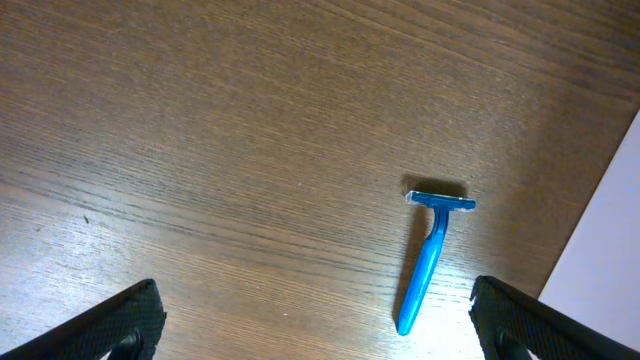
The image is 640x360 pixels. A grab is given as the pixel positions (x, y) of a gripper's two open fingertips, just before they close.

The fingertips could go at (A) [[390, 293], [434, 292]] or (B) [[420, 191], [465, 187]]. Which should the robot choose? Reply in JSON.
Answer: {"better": "A", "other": "slips"}

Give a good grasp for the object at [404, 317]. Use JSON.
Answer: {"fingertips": [[395, 266], [448, 266]]}

